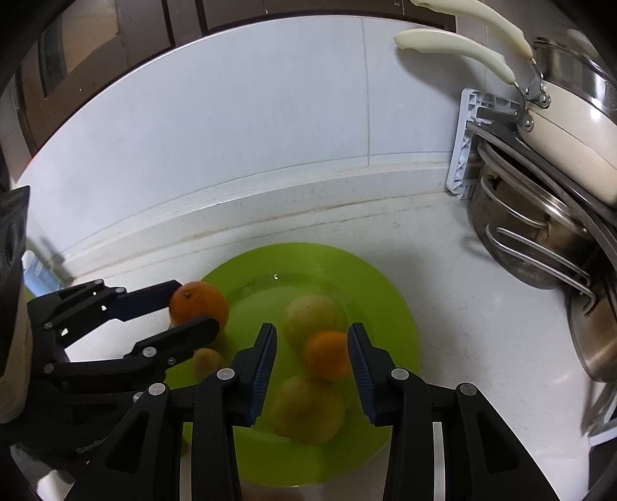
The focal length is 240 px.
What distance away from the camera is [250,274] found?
0.231m

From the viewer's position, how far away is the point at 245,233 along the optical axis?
0.295m

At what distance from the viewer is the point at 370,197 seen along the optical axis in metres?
0.305

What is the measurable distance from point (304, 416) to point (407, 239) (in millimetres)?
216

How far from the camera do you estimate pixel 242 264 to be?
235 mm

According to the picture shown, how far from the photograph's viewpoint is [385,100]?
0.218m

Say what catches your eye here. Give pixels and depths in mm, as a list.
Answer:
- plate (397, 308): 183 mm

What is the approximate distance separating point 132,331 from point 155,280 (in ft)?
0.248

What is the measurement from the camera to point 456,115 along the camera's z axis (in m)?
0.232

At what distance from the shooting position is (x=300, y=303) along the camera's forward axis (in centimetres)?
16.8

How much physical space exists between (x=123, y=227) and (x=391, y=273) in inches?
14.64

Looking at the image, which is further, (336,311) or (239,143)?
(239,143)

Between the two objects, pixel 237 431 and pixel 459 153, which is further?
pixel 459 153

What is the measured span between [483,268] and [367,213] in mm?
160

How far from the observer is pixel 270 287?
0.227m

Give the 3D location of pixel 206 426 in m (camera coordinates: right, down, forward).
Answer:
(-0.030, 0.045, 0.050)

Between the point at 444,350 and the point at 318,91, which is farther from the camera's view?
the point at 318,91

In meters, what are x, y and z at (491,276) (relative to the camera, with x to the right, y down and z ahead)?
(0.200, 0.013, 0.209)
